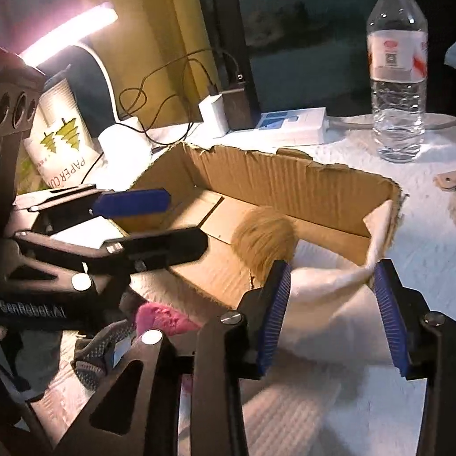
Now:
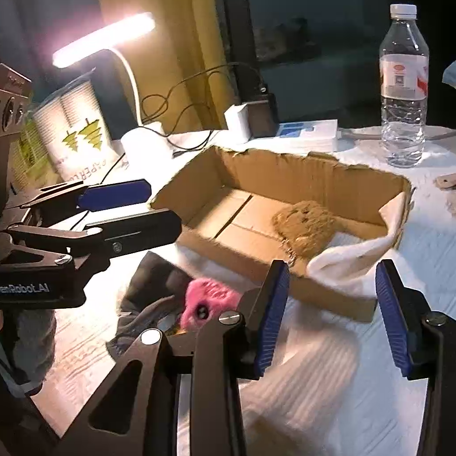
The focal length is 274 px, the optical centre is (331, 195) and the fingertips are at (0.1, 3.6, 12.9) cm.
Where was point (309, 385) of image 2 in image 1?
[283, 422]
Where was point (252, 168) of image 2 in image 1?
[221, 167]
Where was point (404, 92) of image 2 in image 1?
[398, 73]
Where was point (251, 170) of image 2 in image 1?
[220, 170]
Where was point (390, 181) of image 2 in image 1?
[376, 185]
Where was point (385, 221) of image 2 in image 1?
[370, 233]
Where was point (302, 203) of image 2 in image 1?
[276, 207]
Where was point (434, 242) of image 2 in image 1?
[432, 259]
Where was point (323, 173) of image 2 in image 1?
[295, 173]
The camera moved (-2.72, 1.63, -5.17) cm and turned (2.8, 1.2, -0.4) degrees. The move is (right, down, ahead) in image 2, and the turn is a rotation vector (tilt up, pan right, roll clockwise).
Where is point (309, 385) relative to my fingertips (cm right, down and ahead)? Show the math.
In image 1: (283, 422)
Lens distortion: too large to triangulate
Depth by eye ≈ 15.8 cm
Right of the camera ≈ -1.6 cm
Down from the camera ≈ 13.3 cm
Offset = (right, down, depth) − fingertips = (-1.6, 13.3, 15.8) − (0.1, 3.6, 12.9) = (-1.7, 9.7, 2.9) cm
Between the fingers? no
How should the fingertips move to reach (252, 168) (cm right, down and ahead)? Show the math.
In image 1: (221, 167)
Lens distortion: too large to triangulate
Depth by eye ≈ 32.6 cm
Right of the camera ≈ -9.7 cm
Down from the camera ≈ -3.3 cm
Offset = (right, down, depth) − fingertips = (-9.7, -3.3, 32.6) − (0.1, 3.6, 12.9) = (-9.8, -6.9, 19.7) cm
Between the fingers? no
